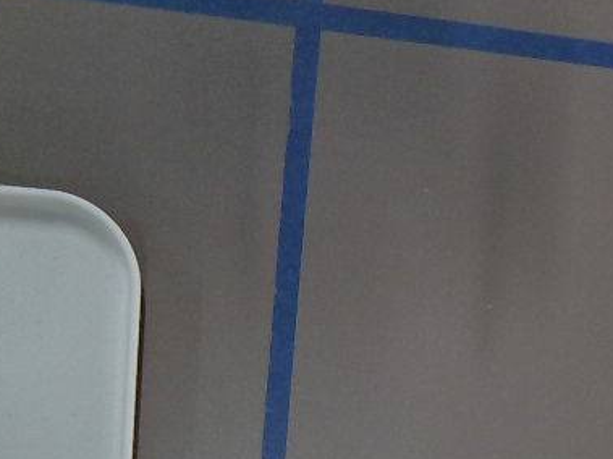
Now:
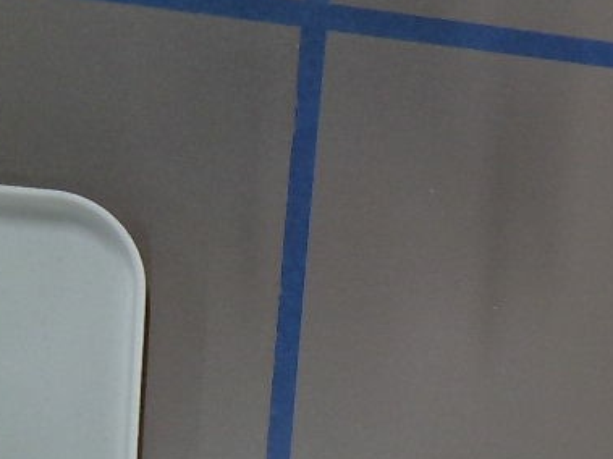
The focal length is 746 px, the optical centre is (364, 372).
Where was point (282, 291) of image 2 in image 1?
[277, 290]
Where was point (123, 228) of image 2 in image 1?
[118, 228]
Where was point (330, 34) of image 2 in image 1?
[325, 34]
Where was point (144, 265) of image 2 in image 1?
[139, 264]
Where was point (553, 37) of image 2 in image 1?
[547, 37]
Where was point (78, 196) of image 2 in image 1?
[73, 196]
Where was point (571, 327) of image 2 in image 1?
[565, 325]
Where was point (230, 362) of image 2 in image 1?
[225, 361]
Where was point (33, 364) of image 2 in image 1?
[28, 363]
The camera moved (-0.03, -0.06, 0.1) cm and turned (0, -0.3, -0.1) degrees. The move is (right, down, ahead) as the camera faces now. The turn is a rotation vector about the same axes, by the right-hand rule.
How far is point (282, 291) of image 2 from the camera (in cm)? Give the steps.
Match in image 1: (277, 290)
Lens distortion: small
Without the rotation = (277, 290) rotated by (0, 0.3, 0.1) degrees = (281, 290)
Parallax in x = 281 - 282 = -1 px, too small to triangulate
Depth by eye ≈ 30.5 cm
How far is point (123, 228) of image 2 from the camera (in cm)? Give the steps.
Match in image 1: (118, 228)
Lens distortion: small
Without the rotation = (118, 228) rotated by (0, 0.3, 0.1) degrees = (123, 228)
Parallax in x = 123 - 123 = 0 px, too small to triangulate
Depth by eye ≈ 28.9 cm
